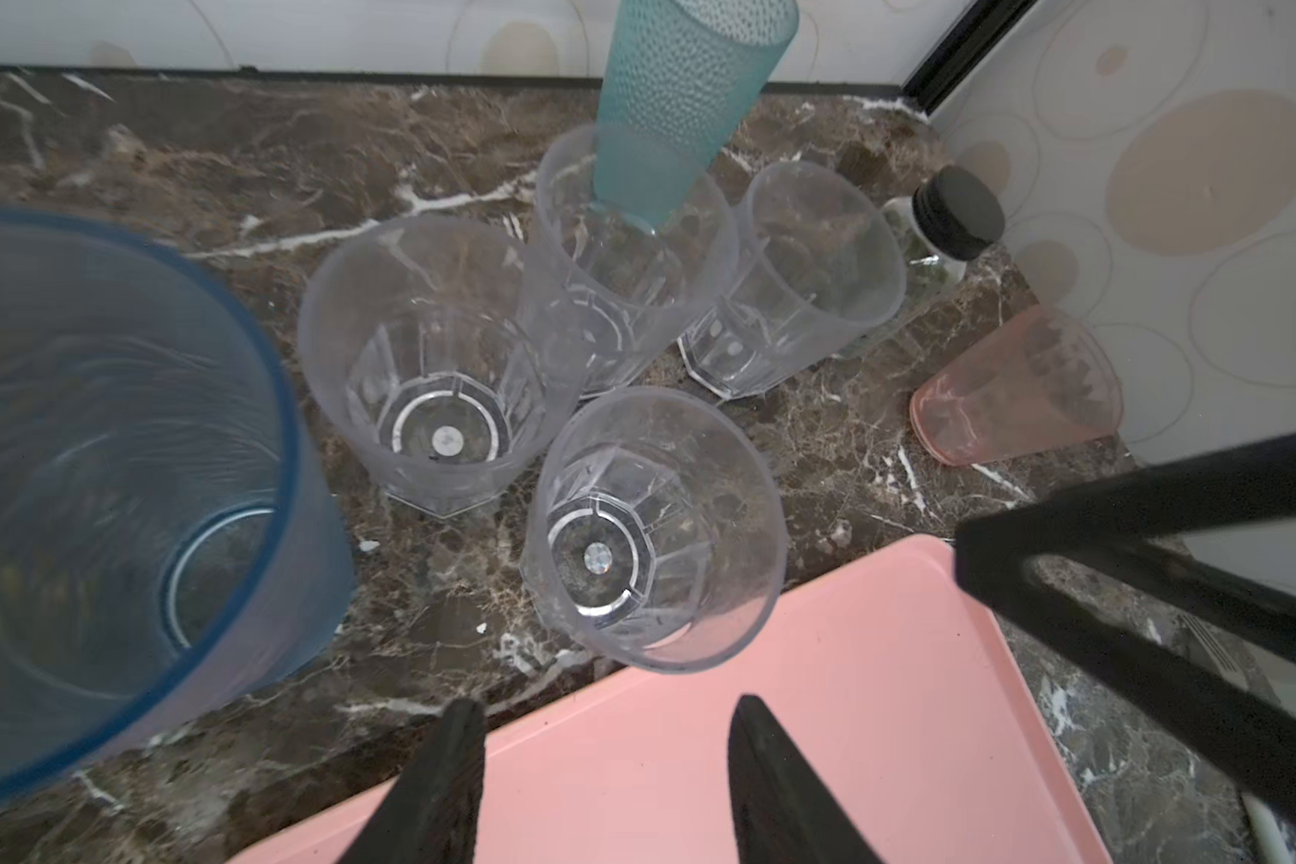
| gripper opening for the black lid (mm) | 38 |
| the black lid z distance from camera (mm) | 238 |
